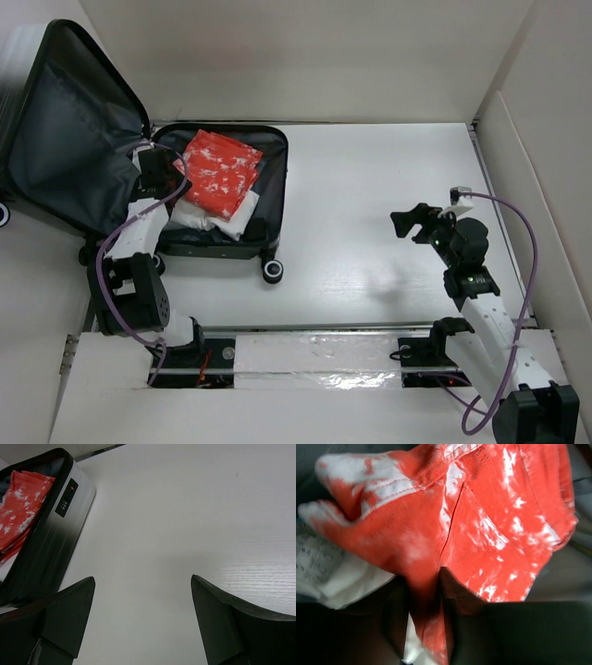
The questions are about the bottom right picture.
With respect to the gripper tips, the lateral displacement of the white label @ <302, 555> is 0.082 metres to the left.
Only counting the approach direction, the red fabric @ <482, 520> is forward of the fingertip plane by 0.042 metres.
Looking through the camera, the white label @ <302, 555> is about 0.130 metres away.
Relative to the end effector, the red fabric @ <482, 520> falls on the right.
